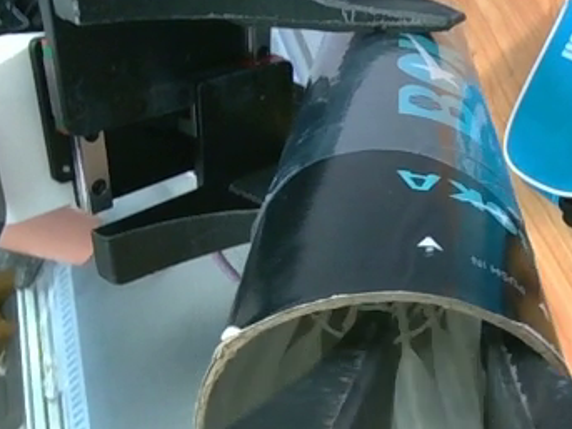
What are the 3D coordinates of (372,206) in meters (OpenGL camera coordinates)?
(0.017, 0.002, -0.135)

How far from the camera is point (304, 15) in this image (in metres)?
0.233

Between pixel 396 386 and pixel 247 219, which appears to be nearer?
pixel 396 386

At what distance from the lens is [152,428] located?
725mm

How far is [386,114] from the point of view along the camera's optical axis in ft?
0.563

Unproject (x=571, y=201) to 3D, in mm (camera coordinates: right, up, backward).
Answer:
(177, 9, -422)

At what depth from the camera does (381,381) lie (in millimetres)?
118

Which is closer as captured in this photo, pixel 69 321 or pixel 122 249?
pixel 122 249

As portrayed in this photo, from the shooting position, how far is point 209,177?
28.6 centimetres

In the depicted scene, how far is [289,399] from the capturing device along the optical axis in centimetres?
9.7

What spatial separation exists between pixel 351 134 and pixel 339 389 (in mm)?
81

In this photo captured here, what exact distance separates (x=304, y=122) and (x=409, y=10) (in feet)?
0.224

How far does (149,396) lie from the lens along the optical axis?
74.3cm

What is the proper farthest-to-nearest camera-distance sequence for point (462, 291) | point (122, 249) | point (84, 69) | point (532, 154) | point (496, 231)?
point (532, 154) → point (122, 249) → point (84, 69) → point (496, 231) → point (462, 291)

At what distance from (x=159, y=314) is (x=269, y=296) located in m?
0.663

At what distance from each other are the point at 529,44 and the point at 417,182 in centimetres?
41.2

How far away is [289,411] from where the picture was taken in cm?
9.2

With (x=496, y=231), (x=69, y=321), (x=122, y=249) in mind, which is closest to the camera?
(x=496, y=231)

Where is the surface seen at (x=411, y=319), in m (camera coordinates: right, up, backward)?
(0.025, -0.021, -0.138)

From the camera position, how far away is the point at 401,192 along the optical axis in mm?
138

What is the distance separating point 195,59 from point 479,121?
0.121 metres

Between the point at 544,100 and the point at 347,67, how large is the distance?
29.4 centimetres

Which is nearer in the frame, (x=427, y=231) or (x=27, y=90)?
(x=427, y=231)
